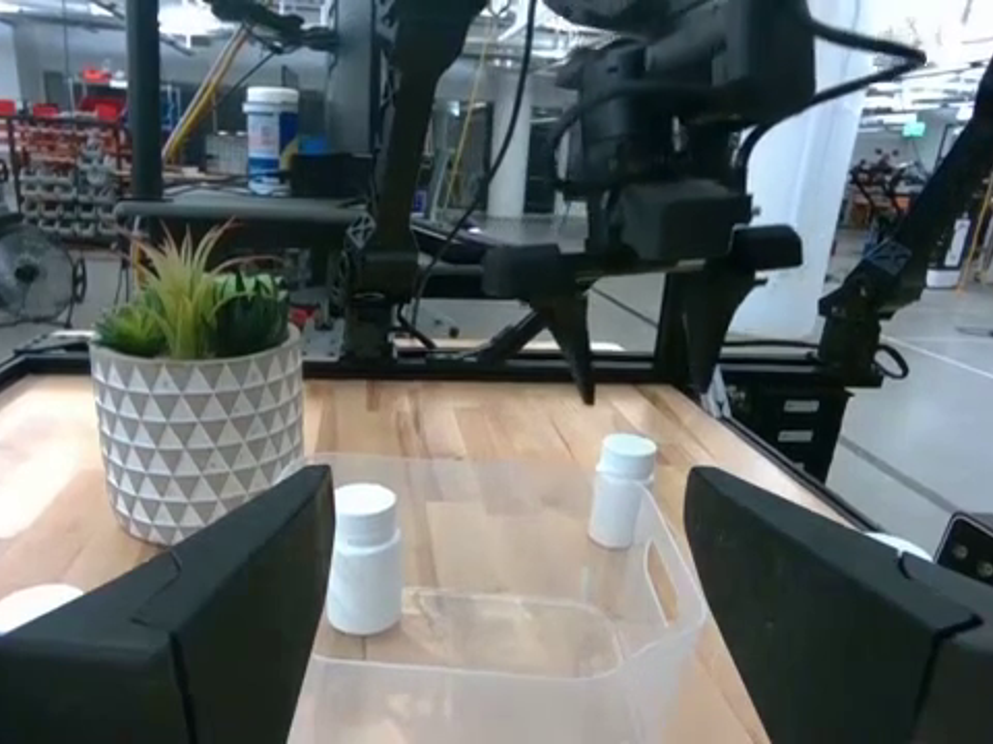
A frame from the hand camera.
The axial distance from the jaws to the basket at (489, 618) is 0.201 metres.
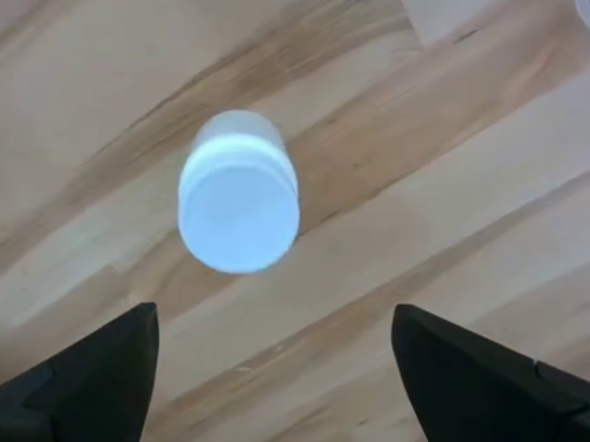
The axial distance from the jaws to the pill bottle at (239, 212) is 0.029 metres.
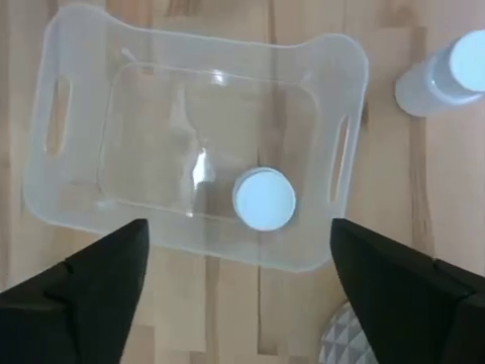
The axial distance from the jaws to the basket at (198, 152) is 0.170 metres.
